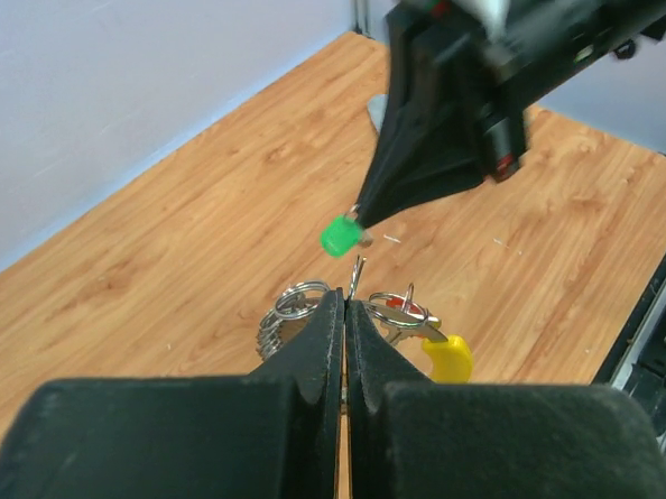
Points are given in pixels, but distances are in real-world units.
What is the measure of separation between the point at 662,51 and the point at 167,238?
0.77 metres

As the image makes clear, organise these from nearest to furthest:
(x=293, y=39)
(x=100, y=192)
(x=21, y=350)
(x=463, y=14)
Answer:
(x=463, y=14)
(x=21, y=350)
(x=100, y=192)
(x=293, y=39)

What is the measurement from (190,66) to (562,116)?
2.034 feet

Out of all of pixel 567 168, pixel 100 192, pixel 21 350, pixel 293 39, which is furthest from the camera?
pixel 293 39

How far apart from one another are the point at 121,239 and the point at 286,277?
0.27 m

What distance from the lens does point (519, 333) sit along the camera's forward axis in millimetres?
511

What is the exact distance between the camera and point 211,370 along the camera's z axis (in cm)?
52.5

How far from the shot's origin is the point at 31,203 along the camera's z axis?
0.64 metres

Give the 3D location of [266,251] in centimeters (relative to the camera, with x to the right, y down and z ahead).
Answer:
(-9.3, 0.3, 61.8)

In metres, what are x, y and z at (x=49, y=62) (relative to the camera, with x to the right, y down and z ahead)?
(-0.364, -0.241, 0.569)

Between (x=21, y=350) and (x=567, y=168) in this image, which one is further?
(x=567, y=168)

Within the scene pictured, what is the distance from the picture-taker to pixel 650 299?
0.52 meters

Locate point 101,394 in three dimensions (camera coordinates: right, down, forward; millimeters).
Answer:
(-18, 11, 34)

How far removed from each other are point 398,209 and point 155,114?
0.58 metres

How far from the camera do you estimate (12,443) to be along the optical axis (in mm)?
33

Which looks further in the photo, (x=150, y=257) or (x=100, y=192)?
(x=100, y=192)

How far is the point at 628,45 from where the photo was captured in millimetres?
230

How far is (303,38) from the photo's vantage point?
0.86 meters

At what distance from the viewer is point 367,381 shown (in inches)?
2.99

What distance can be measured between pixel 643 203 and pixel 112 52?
0.78 m

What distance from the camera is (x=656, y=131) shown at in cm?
68.9

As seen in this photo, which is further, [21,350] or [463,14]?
[21,350]

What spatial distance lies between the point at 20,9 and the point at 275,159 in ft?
1.19
